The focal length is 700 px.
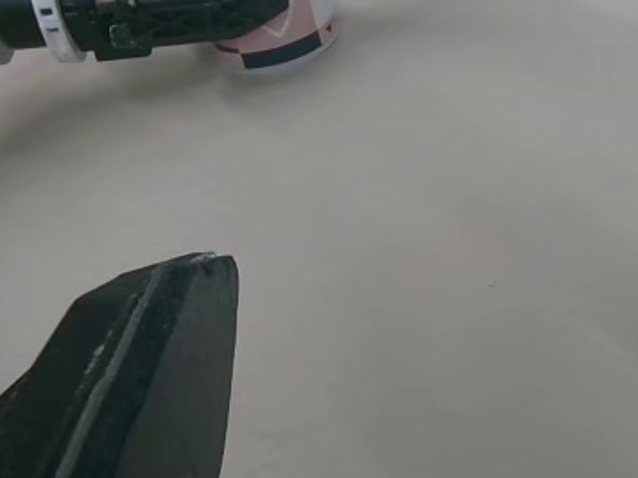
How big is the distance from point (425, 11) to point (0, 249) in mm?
229

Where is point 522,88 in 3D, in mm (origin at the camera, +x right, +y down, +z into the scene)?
(87, -64, 292)

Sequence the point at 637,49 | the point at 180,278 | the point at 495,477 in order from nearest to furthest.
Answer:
the point at 180,278 < the point at 495,477 < the point at 637,49

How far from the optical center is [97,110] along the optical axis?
0.362 metres

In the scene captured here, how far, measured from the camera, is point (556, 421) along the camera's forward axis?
0.177 meters

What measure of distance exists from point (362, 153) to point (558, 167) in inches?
3.11

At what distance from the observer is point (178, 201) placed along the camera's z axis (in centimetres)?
29.4

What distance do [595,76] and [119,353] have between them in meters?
0.267

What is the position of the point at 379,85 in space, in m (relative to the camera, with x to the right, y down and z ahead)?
(0.027, -0.070, 0.318)

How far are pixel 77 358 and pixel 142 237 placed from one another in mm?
220

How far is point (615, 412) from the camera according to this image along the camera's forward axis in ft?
0.569

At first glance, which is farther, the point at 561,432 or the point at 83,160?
the point at 83,160

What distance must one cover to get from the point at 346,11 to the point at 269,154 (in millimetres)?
122

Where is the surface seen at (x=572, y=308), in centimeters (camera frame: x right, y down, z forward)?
(7.4, 2.1, 20.1)

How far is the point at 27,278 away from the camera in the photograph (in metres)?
0.282

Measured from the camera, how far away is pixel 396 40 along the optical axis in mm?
344

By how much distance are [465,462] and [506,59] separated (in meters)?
0.200

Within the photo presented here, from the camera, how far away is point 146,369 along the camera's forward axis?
0.226 feet

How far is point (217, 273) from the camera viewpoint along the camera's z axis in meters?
0.092

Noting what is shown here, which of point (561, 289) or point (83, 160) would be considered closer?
point (561, 289)

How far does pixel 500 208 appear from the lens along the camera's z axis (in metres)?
0.240

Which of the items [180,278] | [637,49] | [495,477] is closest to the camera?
[180,278]

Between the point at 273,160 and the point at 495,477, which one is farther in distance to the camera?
the point at 273,160
